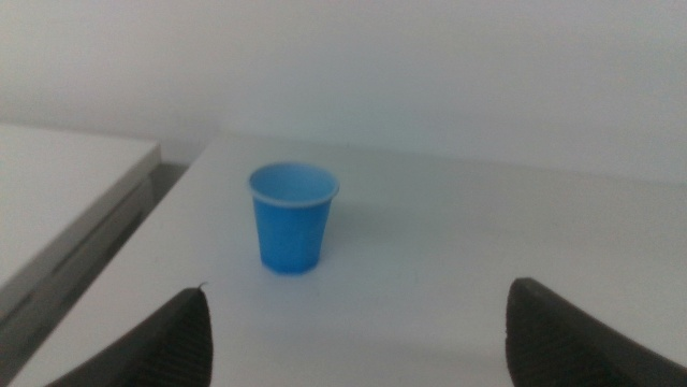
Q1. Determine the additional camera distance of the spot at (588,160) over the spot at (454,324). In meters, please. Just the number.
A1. 0.272

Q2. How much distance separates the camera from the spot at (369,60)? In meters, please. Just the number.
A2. 0.603

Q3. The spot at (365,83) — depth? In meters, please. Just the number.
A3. 0.618

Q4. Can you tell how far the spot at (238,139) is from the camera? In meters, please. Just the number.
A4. 0.638

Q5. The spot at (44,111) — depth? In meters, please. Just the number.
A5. 0.679

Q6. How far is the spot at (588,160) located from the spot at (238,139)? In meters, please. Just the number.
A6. 0.458

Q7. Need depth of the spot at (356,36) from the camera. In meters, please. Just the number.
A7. 0.590

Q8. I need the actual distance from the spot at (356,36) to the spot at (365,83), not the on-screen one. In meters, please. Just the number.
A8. 0.059

